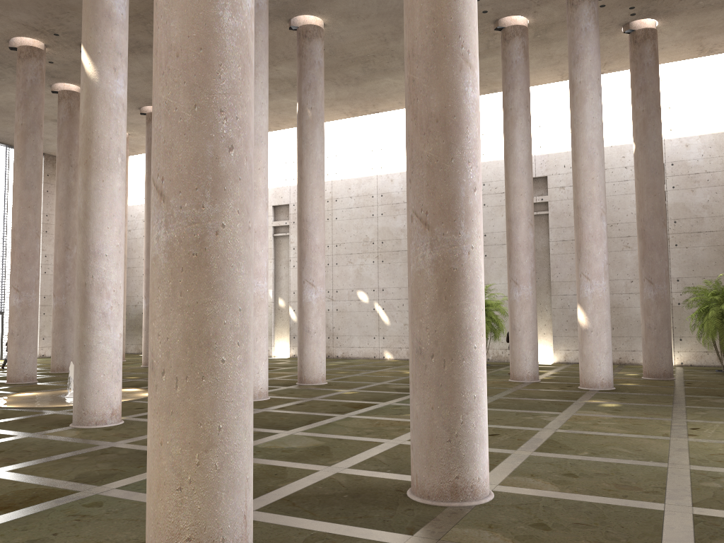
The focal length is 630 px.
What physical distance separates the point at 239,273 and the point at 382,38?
54.2ft

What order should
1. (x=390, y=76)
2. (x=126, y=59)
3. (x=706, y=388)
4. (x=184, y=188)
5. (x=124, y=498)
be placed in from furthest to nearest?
(x=390, y=76) → (x=706, y=388) → (x=126, y=59) → (x=124, y=498) → (x=184, y=188)

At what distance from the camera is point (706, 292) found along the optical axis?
20.6 metres

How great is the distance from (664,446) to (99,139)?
10342 millimetres

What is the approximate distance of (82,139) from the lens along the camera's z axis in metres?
11.2

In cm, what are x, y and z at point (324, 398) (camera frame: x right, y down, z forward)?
(-85, 290, 1435)

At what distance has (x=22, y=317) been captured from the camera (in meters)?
18.7

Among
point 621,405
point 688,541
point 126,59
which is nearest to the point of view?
point 688,541

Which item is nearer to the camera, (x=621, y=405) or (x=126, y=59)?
(x=126, y=59)

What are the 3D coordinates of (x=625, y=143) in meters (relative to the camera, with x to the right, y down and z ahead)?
(9.90, -4.82, 23.57)

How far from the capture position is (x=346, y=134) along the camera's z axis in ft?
95.3

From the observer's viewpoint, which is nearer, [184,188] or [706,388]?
[184,188]

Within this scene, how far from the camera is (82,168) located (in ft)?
36.5

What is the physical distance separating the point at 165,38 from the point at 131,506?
4372 mm

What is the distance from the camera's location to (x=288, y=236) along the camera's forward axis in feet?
99.7

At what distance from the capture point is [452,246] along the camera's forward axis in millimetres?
6270

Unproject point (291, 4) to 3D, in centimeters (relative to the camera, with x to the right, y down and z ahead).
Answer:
(-195, -739, 1736)

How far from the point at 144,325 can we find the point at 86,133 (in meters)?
15.1

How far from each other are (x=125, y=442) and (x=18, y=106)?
46.6 feet

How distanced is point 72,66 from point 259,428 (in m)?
16.7

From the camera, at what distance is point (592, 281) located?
1568 cm

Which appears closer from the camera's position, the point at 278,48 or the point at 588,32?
the point at 588,32

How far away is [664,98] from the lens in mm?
23058
